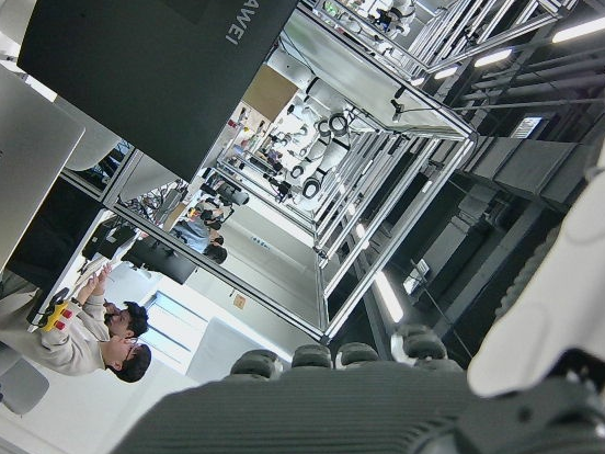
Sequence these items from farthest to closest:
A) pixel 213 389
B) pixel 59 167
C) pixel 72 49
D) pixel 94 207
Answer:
pixel 94 207, pixel 59 167, pixel 72 49, pixel 213 389

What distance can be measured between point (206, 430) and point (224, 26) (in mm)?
627

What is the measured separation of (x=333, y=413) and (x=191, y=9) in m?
0.648

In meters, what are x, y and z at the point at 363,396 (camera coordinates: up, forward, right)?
(-0.062, 0.187, 0.022)

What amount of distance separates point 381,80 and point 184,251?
119.9cm

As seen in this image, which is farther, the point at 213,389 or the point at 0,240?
the point at 0,240

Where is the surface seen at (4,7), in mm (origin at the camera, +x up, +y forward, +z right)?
(362, 842, -490)

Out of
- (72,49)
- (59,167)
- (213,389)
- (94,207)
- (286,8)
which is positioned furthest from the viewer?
(94,207)

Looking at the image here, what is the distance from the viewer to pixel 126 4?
2.310 ft

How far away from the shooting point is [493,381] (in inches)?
7.05

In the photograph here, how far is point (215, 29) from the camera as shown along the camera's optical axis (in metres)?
0.695

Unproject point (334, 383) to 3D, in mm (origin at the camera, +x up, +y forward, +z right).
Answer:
(-60, 196, 12)

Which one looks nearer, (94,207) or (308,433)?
(308,433)

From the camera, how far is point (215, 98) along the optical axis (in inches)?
28.62

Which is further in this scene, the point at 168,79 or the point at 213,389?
the point at 168,79

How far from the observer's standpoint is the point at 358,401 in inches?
7.24

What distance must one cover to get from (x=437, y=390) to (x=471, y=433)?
0.028 meters

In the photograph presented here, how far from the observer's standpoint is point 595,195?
0.616ft

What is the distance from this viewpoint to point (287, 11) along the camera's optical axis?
2.236ft

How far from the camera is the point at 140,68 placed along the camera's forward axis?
0.729m

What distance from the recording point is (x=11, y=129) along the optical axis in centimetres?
87.3

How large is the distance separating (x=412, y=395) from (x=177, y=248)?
225.2 cm

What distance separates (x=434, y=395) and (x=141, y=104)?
673 mm
